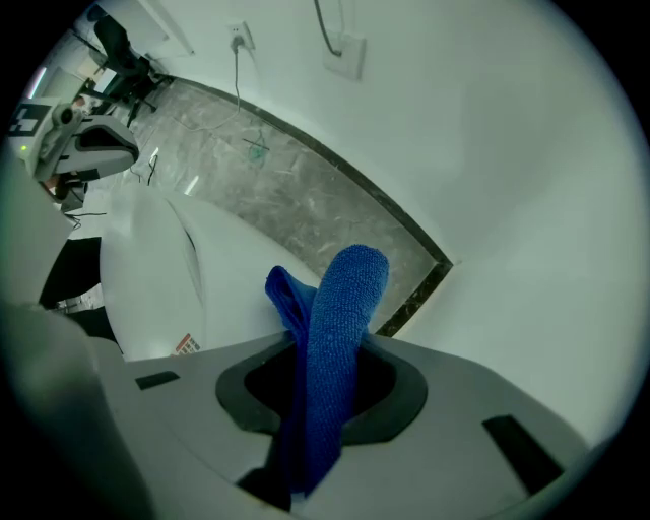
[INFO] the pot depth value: Pot not visible
[INFO] viewer distance to the blue cloth: 87 mm
